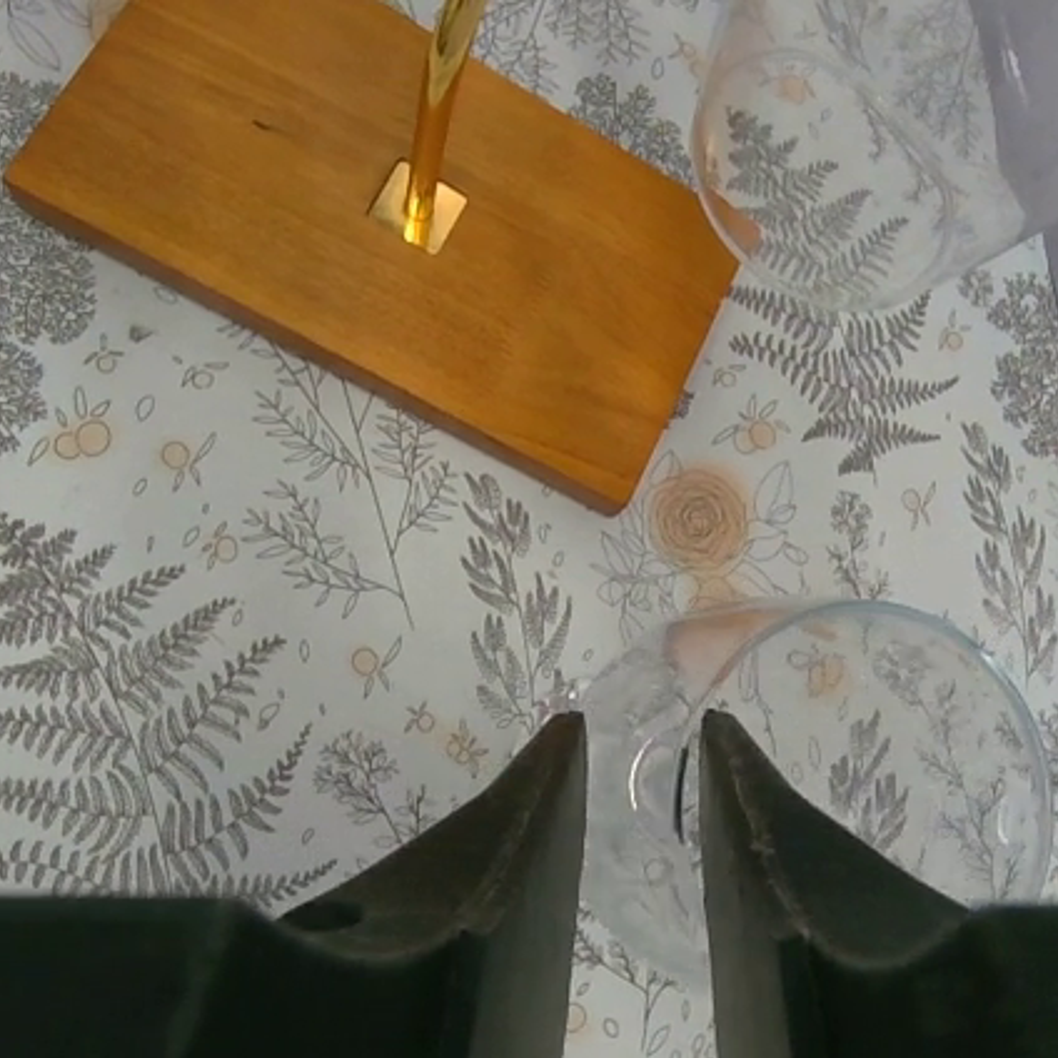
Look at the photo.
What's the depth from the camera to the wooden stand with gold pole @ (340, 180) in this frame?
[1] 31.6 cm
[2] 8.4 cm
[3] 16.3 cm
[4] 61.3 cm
[1] 31.6 cm
